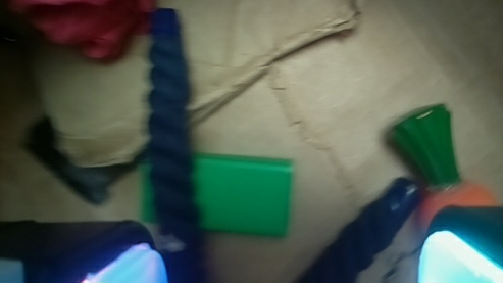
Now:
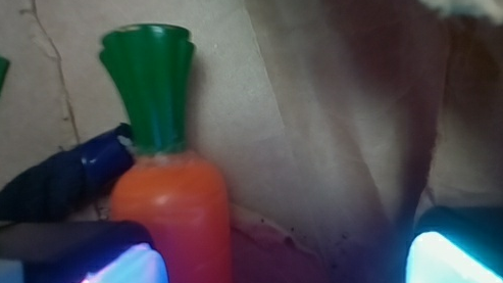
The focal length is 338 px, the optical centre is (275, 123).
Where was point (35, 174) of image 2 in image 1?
[356, 231]
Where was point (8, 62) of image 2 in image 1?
[290, 161]
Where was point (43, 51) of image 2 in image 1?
[316, 146]
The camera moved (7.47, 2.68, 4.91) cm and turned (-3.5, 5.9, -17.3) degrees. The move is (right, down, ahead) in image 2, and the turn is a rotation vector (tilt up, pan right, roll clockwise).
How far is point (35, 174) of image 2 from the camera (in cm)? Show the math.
Same point in image 1: (356, 231)
Lens distortion: too large to triangulate
Depth: about 9.3 cm
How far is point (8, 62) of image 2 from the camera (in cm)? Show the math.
Same point in image 1: (290, 161)
Lens distortion: too large to triangulate
Depth: about 10.3 cm
